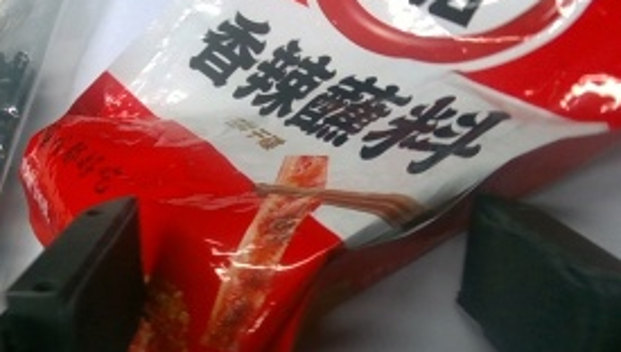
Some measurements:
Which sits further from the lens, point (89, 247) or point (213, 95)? Point (213, 95)
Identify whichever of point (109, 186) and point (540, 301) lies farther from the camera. Point (109, 186)
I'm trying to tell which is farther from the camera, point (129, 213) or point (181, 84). Point (181, 84)
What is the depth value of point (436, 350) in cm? 10.4 centimetres
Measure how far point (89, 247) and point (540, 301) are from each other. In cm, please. 6.6 centimetres
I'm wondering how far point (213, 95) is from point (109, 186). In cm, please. 5.9 centimetres
